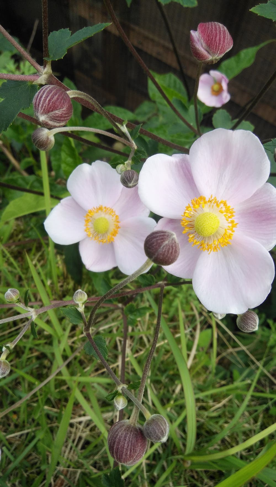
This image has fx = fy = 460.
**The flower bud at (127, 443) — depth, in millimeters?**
167 millimeters, roughly.

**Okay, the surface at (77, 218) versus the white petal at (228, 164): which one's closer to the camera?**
I'd say the white petal at (228, 164).

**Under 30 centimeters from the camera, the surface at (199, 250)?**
Yep.

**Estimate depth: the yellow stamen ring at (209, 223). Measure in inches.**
The yellow stamen ring at (209, 223) sits about 6.8 inches away.

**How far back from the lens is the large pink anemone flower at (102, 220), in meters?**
That's 0.227 meters.

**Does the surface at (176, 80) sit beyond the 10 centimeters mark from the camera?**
Yep.

